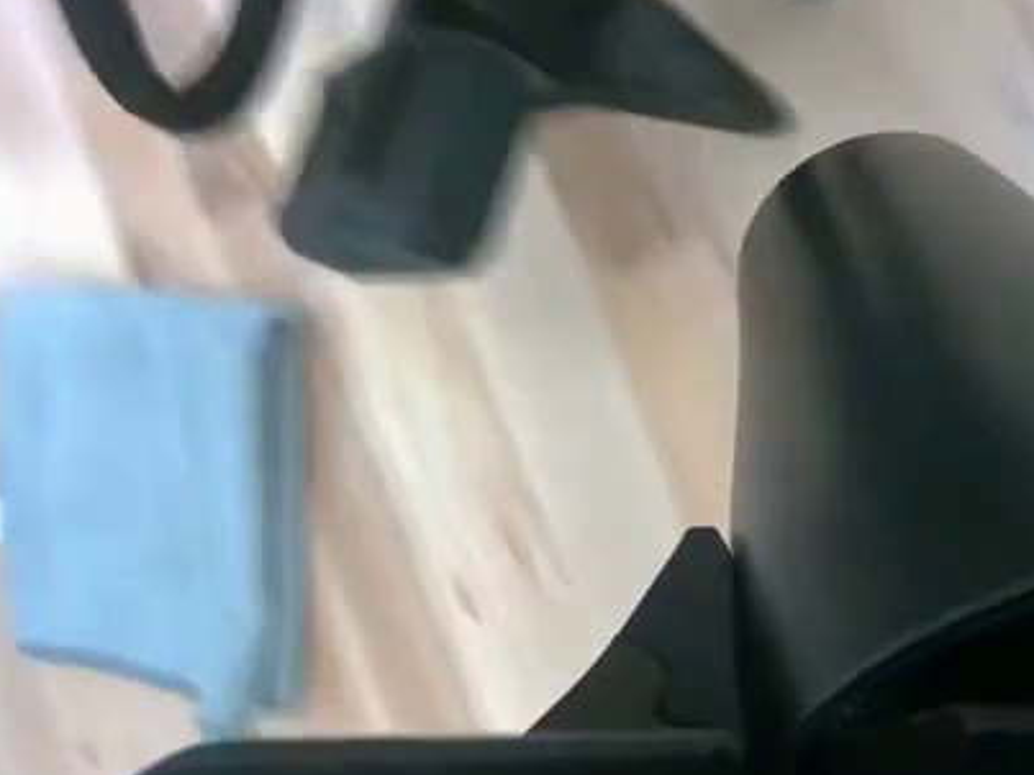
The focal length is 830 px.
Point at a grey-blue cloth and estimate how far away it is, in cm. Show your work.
Pixel: (150, 381)
Edges: (148, 293), (148, 681)
Size in the image = 681 - 293 = 388 px
Physical size ~ 14.5 cm
Depth = focal length * physical size / size in the image = 830 * 14.5 / 388 = 31.0 cm
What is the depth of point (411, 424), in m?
0.274
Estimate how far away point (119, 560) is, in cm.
31.1
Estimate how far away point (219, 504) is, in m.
0.285
